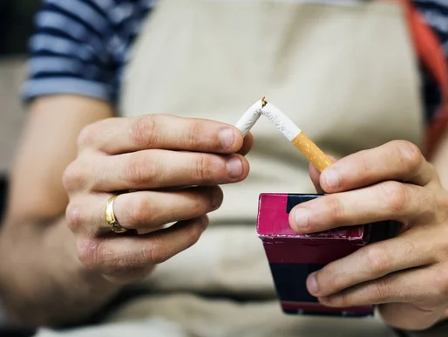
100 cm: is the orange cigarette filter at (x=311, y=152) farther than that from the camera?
No
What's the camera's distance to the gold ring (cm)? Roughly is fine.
Approximately 45 cm.
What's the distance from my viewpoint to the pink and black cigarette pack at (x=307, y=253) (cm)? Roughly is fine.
Estimated at 46 cm.
